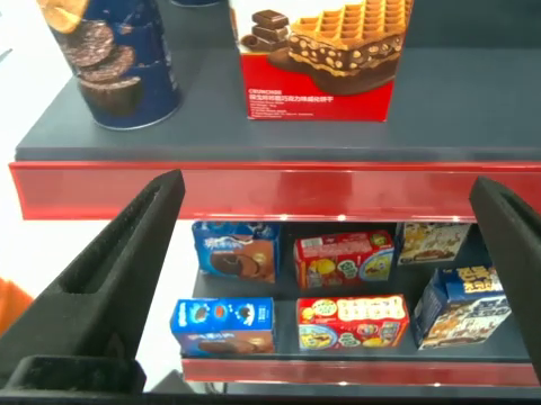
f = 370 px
Please identify which of the spot at pixel (108,294) and the spot at pixel (308,109) is nearest the camera. The spot at pixel (108,294), it seems.
Along the viewing direction, how far away is the red shelf lip at (388,192)? In meters, please. No need to be exact. Its depth is about 0.24 metres.
Which is further off, the spot at pixel (307,140) or the spot at pixel (427,38)? The spot at pixel (427,38) sits farther back.
Given 0.2 metres, is the spot at pixel (140,267) nearer the camera than that? (yes/no) yes
what depth is the spot at pixel (404,90) at
In meters, please. No need to be exact. Roughly 0.28 metres.
Estimate depth: the spot at pixel (191,97). In meters, please. No need to be exact. Roughly 0.29 metres.
The spot at pixel (108,294) from the red shelf lip at (388,192), distance? In meters, please. No need to be exact. Best guess: 0.20 metres.
